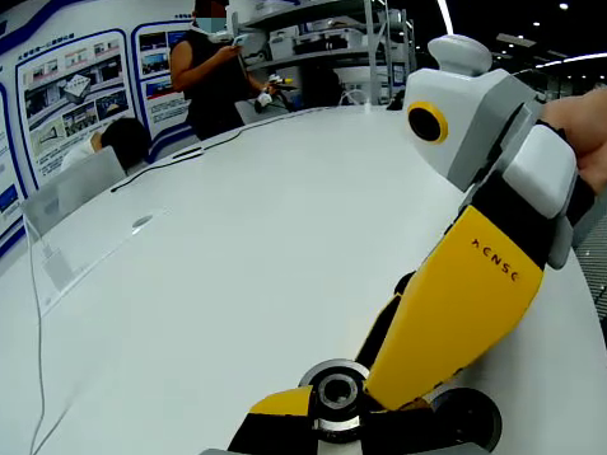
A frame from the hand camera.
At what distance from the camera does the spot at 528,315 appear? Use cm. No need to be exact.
14 cm.
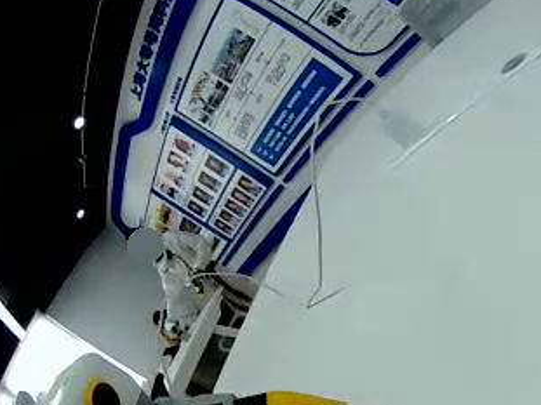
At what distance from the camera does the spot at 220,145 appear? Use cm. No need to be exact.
305 cm.
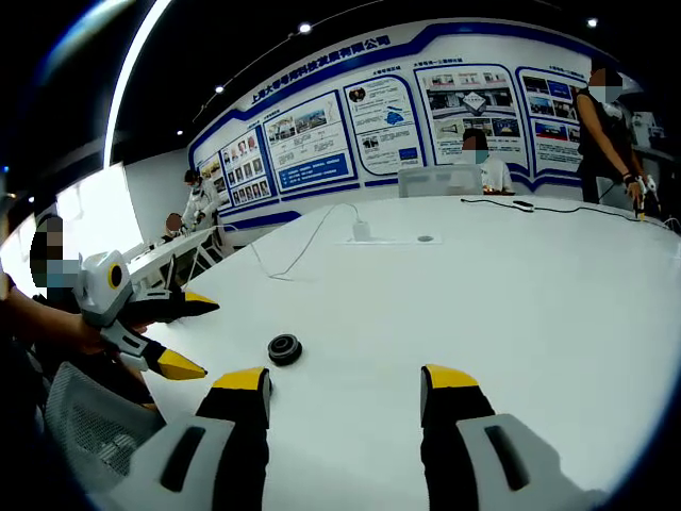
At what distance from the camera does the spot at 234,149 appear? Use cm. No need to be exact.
281 cm.
